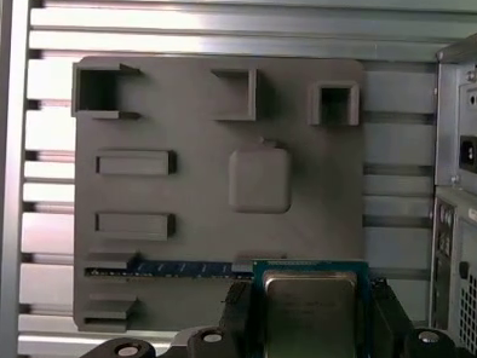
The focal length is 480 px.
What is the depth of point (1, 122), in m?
0.37
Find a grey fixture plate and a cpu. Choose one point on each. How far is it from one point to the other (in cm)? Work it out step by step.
Grey fixture plate: pixel (187, 218), depth ≈ 36.2 cm
Cpu: pixel (310, 319), depth ≈ 15.0 cm
Offset across the image ≈ 8.3 cm
Depth offset = 36.2 − 15.0 = 21.2 cm
Distance = √(offset across the image² + depth offset²) = √(8.3² + 21.2²) = 22.8 cm
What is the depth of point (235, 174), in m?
0.22
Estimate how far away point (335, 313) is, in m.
0.15
